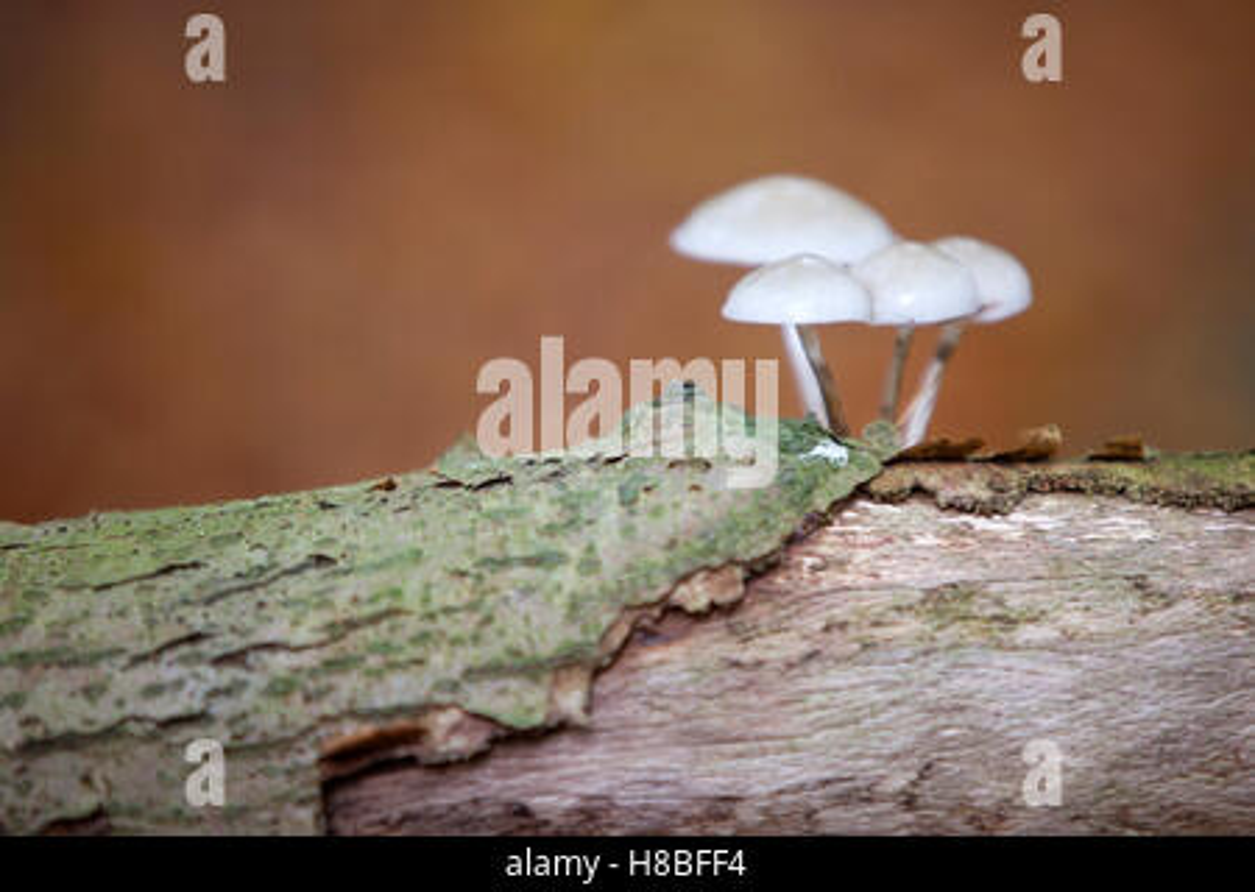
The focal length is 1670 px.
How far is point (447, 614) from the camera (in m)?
0.249
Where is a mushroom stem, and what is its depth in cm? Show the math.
Pixel: (930, 386)
Opposite edges: (904, 447), (957, 321)
Size in pixels = √((957 - 904)² + (447 - 321)²) = 137 px
Physical size ≈ 2.8 cm
Distance from the camera = focal length · physical size / size in pixels = 1670 · 2.8 / 137 = 34.1 cm
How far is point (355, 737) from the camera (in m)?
0.242
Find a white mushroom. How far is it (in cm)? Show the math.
Pixel: (785, 235)
Opposite edges: (732, 188), (838, 419)
Size in pixels = √((838 - 732)² + (419 - 188)²) = 254 px
Physical size ≈ 5.1 cm
Distance from the camera = focal length · physical size / size in pixels = 1670 · 5.1 / 254 = 33.5 cm
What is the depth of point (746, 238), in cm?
33.2
